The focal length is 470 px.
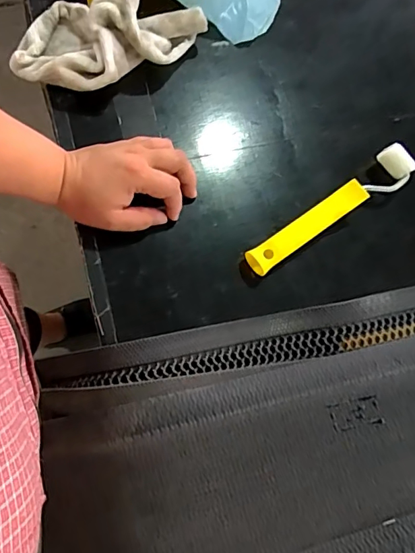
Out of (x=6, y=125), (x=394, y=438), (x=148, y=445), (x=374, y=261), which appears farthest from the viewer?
(x=374, y=261)

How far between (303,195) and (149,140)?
17.7 cm

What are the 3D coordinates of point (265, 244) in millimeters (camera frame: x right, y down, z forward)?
(53, -34, 476)

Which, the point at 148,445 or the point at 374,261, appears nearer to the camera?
the point at 148,445

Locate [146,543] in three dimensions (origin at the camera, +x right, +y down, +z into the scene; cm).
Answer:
(-5.2, 20.9, 39.5)

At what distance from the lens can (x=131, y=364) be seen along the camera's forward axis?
43.5cm

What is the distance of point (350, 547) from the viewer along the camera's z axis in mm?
428

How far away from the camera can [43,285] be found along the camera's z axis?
49.76 inches

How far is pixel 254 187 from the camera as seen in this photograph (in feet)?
1.689

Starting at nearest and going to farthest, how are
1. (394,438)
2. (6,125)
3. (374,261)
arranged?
1. (6,125)
2. (394,438)
3. (374,261)

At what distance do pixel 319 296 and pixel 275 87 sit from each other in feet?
0.784

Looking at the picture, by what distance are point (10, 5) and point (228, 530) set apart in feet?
5.380

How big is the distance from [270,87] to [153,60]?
139mm

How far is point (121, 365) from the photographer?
1.428 feet

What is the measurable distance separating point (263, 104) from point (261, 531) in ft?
1.356

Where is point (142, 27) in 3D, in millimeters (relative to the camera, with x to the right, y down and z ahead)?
(-71, -273, 483)

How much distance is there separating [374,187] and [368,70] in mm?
154

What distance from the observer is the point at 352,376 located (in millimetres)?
464

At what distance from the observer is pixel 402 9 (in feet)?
1.928

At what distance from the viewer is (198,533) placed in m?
0.401

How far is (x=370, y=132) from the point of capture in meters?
0.547

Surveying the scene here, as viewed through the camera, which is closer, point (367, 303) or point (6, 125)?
point (6, 125)

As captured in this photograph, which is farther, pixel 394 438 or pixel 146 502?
pixel 394 438
